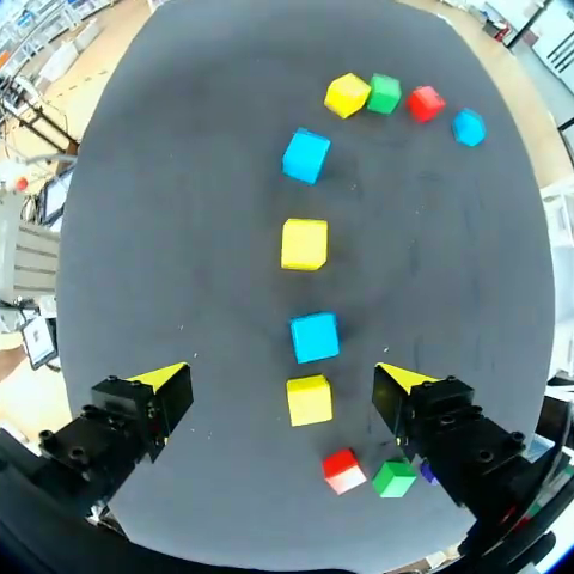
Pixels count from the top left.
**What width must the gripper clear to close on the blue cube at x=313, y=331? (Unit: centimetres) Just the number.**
3.1

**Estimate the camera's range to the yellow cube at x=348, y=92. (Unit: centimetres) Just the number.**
19.1

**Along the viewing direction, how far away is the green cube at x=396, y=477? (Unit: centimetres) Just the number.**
16.9

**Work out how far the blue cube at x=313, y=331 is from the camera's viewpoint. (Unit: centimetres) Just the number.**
17.5

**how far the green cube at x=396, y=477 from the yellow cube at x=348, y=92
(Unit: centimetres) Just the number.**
37.3

